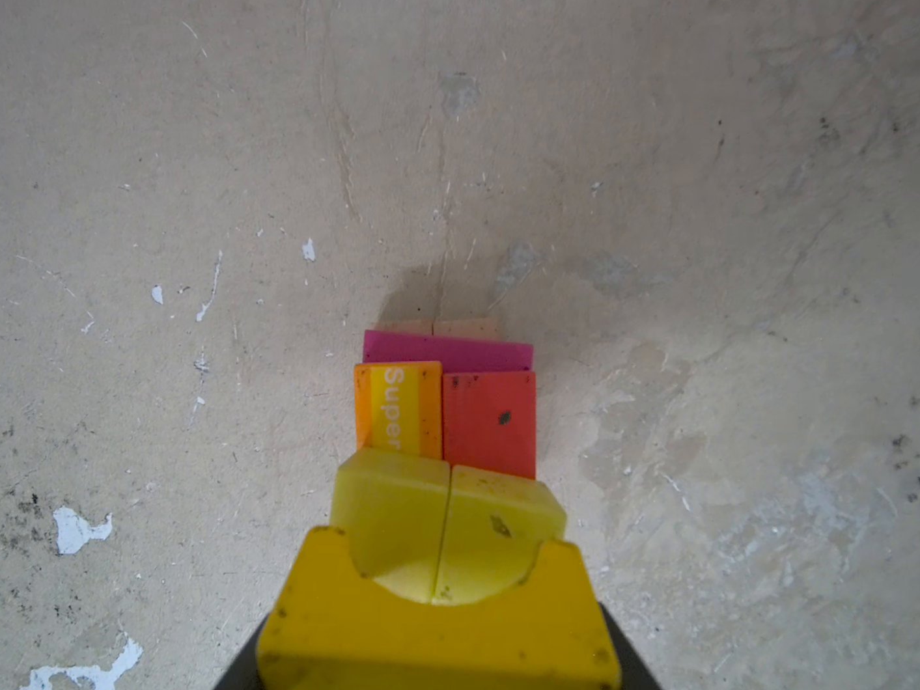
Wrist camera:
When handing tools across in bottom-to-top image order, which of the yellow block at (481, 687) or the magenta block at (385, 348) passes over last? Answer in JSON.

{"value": "the magenta block"}

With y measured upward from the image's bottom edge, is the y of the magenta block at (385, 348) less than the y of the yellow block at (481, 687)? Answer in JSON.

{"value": "no"}

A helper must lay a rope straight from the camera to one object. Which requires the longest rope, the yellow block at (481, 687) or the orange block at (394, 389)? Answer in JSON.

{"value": "the orange block"}

